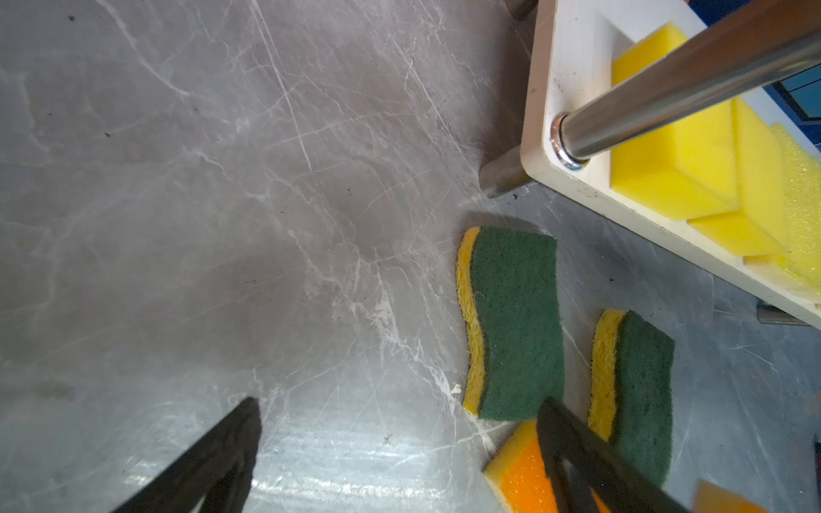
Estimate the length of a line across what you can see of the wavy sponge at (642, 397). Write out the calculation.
True span: about 6.8 cm
Edge pixels: (591, 394), (671, 400)
Span in pixels = sqrt((671 - 591)^2 + (400 - 394)^2) = 80 px
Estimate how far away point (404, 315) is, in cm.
18.0
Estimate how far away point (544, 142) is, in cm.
15.1
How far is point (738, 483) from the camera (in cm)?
31.3
